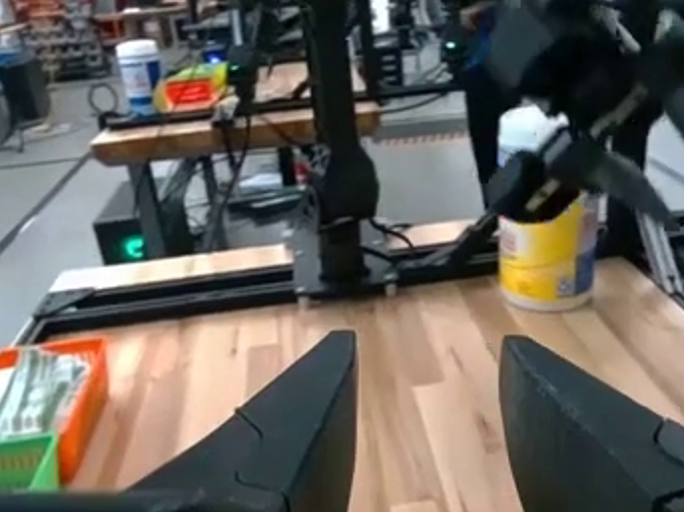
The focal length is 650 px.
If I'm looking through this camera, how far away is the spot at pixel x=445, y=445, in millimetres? Estimated at 542 millimetres.
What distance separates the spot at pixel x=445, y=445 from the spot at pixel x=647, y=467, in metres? Roughly 0.503 metres in a straight line.
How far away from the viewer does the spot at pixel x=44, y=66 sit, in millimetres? 5586 millimetres or so.
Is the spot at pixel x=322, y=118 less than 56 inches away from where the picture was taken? yes
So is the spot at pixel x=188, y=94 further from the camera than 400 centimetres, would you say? no
